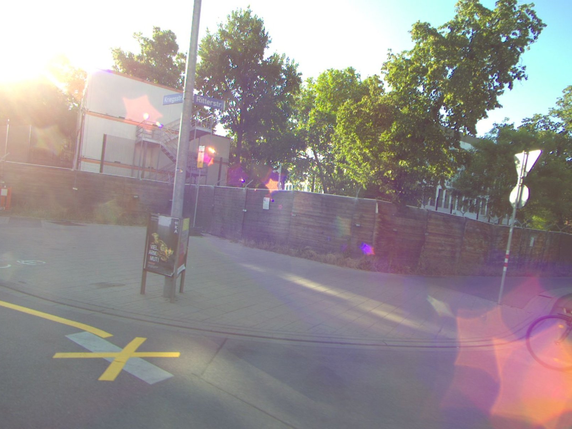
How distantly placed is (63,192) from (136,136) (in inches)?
349

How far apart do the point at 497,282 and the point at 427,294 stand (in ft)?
18.4

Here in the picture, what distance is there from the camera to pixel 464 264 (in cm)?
1367

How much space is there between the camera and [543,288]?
490 inches

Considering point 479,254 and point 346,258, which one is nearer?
point 346,258

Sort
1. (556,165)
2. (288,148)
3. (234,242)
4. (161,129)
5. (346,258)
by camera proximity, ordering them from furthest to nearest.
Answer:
(288,148) > (161,129) > (556,165) > (234,242) > (346,258)

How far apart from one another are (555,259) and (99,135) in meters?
27.3

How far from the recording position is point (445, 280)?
36.6 feet

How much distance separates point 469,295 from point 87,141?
22830 mm

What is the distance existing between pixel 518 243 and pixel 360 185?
9723 millimetres

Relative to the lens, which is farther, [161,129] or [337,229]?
[161,129]

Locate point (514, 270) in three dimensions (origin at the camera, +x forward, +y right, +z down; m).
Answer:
(15.70, 10.56, 2.50)

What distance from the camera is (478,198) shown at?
60.3 ft

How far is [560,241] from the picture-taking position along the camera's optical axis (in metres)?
18.6

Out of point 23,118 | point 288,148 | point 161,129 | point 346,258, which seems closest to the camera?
point 346,258

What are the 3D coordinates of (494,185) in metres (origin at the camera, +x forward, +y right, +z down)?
(17.87, 10.82, -1.44)

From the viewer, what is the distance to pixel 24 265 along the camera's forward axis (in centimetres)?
701

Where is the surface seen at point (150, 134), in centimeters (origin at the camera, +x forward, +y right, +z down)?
(2454, -914, -518)

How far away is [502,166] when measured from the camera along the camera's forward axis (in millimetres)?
17348

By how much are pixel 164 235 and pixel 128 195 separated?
1305 centimetres

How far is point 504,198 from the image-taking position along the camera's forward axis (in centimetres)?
1898

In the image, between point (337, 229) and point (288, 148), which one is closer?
point (337, 229)

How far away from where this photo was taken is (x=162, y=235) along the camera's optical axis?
18.2ft
